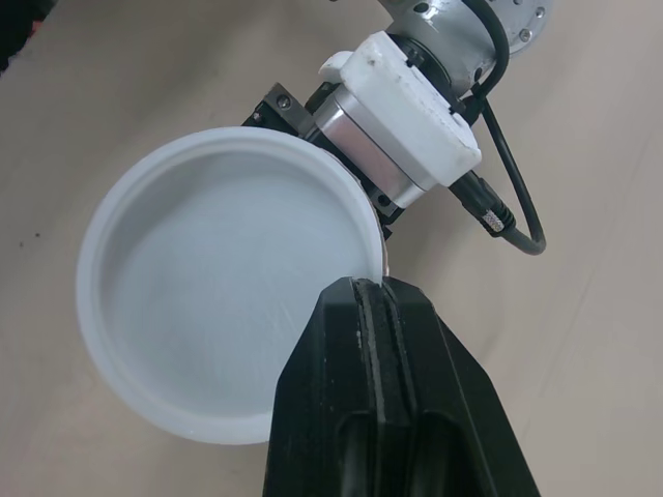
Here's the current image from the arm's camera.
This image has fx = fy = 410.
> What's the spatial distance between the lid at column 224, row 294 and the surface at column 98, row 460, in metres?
My estimate is 0.176 metres.
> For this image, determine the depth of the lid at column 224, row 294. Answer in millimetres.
The depth is 107 millimetres.
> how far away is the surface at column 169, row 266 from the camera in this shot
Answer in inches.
Estimated at 4.1 inches.
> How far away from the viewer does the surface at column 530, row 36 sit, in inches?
Close to 7.9 inches.
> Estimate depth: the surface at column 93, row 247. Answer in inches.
It's about 3.6 inches away.
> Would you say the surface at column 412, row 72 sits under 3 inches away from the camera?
nope
